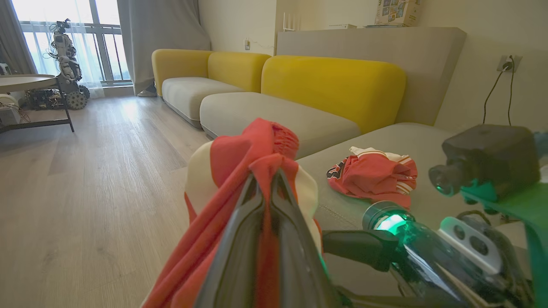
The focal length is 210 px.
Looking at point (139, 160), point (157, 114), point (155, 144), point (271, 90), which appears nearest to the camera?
point (139, 160)

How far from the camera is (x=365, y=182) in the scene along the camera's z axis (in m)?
0.479

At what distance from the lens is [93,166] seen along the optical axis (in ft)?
4.084

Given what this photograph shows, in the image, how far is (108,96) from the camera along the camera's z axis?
285.4 centimetres

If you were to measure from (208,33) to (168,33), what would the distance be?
1.940ft

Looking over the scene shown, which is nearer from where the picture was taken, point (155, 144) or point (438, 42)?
point (438, 42)

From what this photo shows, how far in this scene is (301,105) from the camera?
139.0 centimetres

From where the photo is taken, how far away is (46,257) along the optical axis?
2.250 ft

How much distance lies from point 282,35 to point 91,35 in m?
2.672

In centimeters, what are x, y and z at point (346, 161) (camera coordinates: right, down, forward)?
(19.4, 3.6, 55.0)

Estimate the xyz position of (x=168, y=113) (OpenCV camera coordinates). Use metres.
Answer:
(-1.149, -0.375, 2.311)

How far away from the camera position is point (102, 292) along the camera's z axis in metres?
0.603

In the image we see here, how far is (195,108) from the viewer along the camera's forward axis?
5.823 feet

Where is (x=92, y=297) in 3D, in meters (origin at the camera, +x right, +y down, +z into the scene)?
(-0.534, 0.450, 0.588)

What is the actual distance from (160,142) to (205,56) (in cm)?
154.2

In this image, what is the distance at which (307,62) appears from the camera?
59.57 inches

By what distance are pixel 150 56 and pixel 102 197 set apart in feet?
8.057

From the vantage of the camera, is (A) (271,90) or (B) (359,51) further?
(A) (271,90)

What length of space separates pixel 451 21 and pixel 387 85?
0.602m

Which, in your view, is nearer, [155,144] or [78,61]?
[155,144]

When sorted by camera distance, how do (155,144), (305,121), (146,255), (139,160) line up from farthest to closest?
(155,144)
(139,160)
(305,121)
(146,255)

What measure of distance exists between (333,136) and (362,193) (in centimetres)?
58.2

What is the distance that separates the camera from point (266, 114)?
1.160 meters
